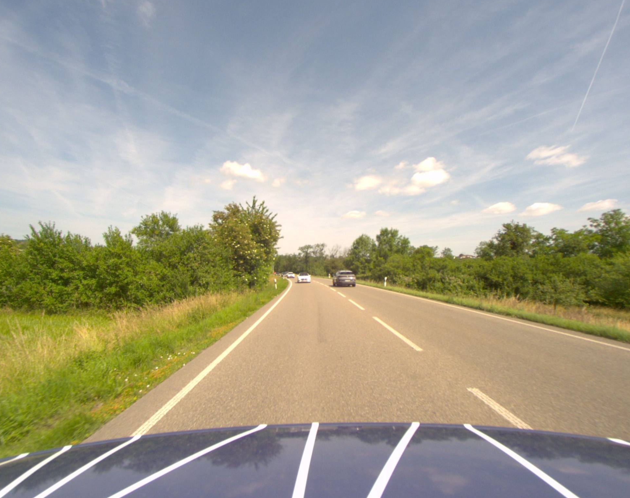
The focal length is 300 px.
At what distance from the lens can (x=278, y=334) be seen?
7865 mm

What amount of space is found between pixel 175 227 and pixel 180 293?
5.24m

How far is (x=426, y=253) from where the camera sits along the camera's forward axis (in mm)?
39908

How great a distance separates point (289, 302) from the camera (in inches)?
632

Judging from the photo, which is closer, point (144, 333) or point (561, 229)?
point (144, 333)

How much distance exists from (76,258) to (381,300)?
1587 centimetres

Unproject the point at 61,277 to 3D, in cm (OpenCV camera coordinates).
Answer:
(-1264, 147, 1469)

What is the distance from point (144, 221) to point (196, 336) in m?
13.5

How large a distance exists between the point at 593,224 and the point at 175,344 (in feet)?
191

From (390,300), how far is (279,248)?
17.0 meters

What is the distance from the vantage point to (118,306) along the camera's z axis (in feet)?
53.7

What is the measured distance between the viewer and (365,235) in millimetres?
72163

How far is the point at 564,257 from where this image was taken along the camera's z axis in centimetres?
3565

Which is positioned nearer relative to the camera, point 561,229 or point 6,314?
point 6,314

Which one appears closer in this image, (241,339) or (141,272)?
(241,339)

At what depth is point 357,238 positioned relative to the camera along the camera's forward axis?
7413cm

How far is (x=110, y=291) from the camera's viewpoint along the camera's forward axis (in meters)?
14.8

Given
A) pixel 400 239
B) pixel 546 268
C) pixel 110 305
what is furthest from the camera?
pixel 400 239

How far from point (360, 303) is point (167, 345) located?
9.97 metres

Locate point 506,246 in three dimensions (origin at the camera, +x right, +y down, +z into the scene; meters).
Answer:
(24.07, -0.22, 37.57)

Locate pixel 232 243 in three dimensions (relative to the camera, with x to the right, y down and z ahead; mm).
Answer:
(-5983, -334, 21450)

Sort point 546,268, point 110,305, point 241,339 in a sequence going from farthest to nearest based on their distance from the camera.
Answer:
point 546,268 → point 110,305 → point 241,339

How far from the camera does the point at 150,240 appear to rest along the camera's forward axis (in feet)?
60.5
